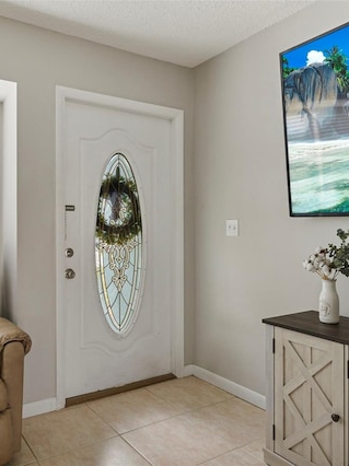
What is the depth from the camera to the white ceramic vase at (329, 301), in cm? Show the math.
Opposite edges: (329, 279), (329, 324)
Physical span across the view ≈ 22.6 cm
Span in pixels = 324 − 279 = 45 px
Focal length ≈ 410 px
Distance = focal length × physical span / span in pixels = 410 × 22.6 / 45 = 205.9 cm
